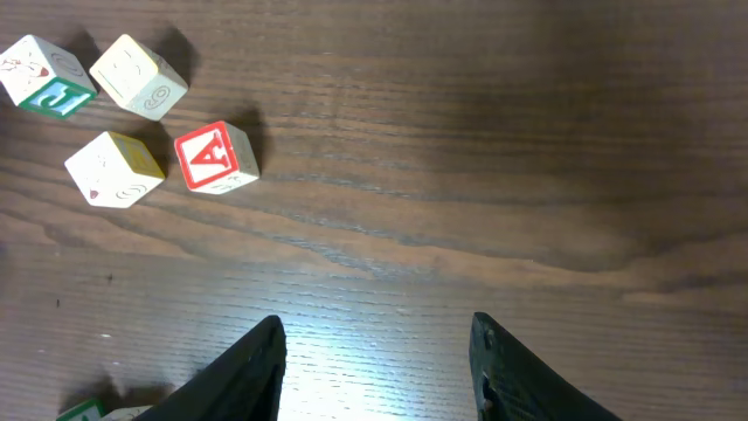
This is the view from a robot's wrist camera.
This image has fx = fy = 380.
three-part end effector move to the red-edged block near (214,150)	Left 8.2 cm, up 1.7 cm and forward 12.0 cm
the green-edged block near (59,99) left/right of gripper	Left
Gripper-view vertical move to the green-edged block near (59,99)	Up
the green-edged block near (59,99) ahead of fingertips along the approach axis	15.7 cm
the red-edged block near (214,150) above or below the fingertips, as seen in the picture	Above
